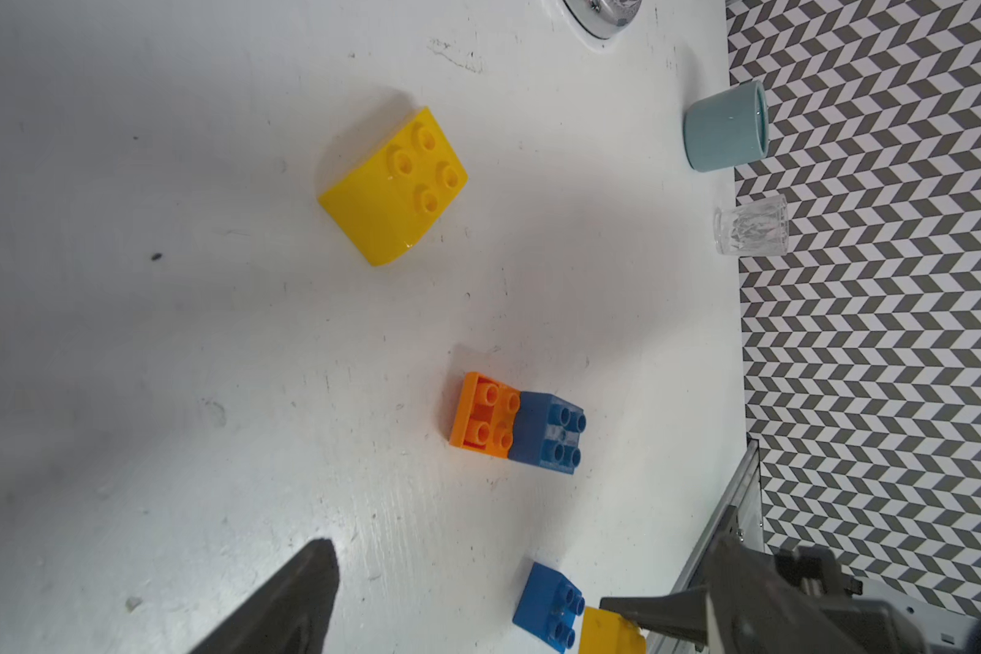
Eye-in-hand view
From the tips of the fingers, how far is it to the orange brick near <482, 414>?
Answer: 0.099 meters
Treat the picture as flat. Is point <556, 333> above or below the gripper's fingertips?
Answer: above
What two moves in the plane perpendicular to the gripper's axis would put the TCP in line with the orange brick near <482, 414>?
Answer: left by 0.006 meters and down by 0.041 meters
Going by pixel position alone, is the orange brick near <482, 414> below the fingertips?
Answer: no
